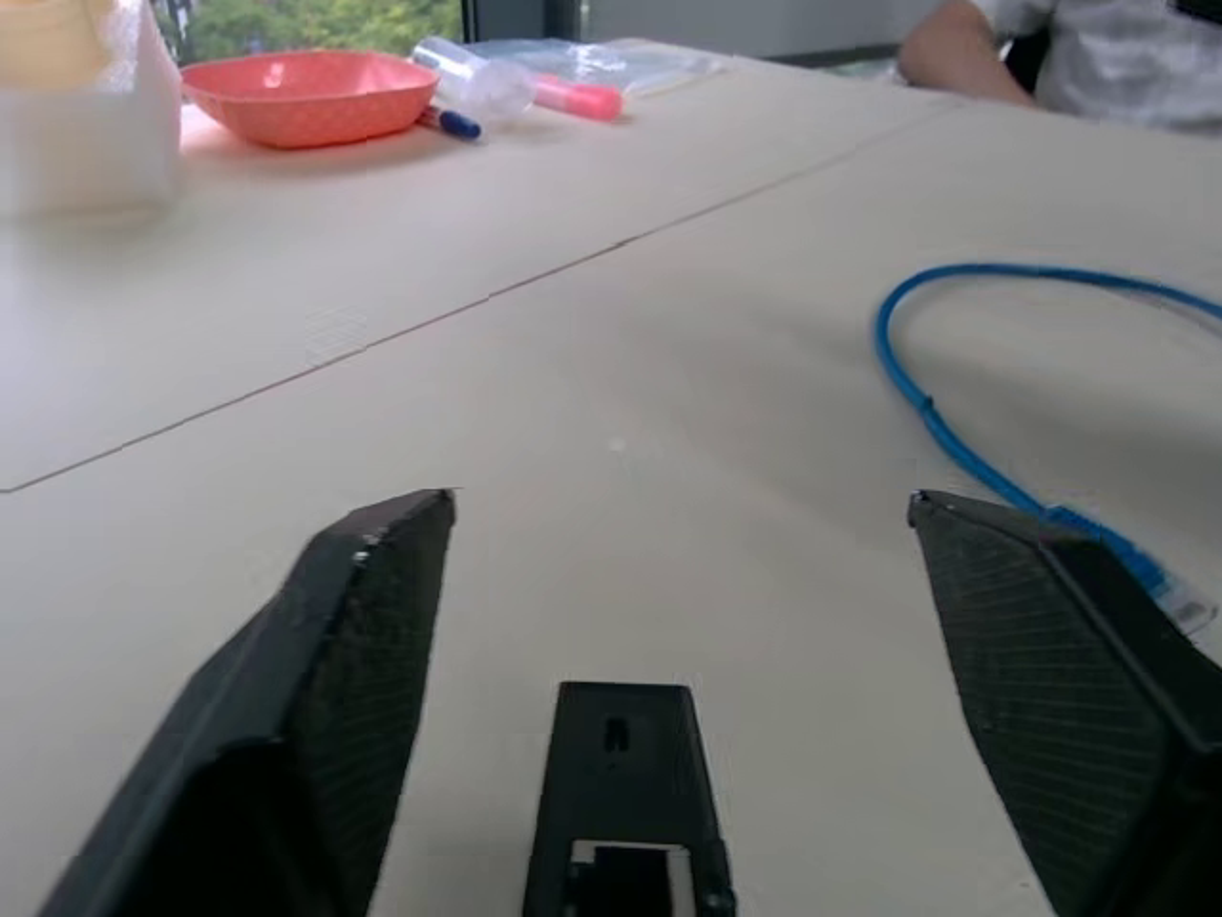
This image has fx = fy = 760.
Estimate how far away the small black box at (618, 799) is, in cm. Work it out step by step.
Physical size ≈ 2.4 cm
Edges: (541, 799), (713, 799)
Size in the image = 713 - 541 = 172 px
Distance = focal length * physical size / size in the image = 760 * 2.4 / 172 = 10.6 cm
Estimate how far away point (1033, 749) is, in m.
0.07
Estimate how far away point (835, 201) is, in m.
0.42
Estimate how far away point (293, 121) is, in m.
0.45
